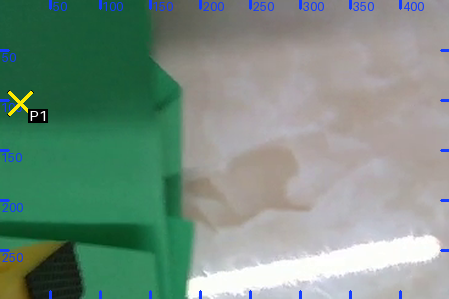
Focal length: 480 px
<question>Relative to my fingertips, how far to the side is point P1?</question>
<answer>Left: 7.0 centimetres</answer>
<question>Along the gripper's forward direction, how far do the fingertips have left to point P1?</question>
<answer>4.9 centimetres</answer>
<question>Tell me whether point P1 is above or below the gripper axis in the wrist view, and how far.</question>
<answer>Up: 1.1 centimetres</answer>
